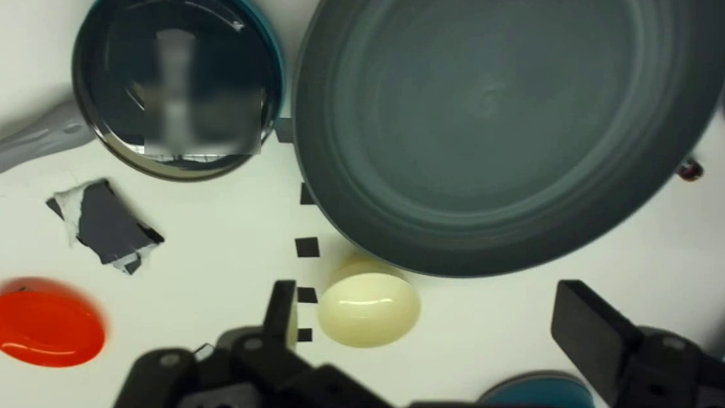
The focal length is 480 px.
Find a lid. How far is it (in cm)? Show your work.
Location: (177, 67)
Endpoints: (75, 90), (282, 90)
Apparent span = 282 − 75 = 207 px
True span ≈ 11.7 cm
Depth = focal length × true span ÷ apparent span = 480 × 11.7 ÷ 207 = 27.1 cm
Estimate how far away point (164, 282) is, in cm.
39.5
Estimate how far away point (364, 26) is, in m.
0.278
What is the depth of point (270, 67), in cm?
27.3
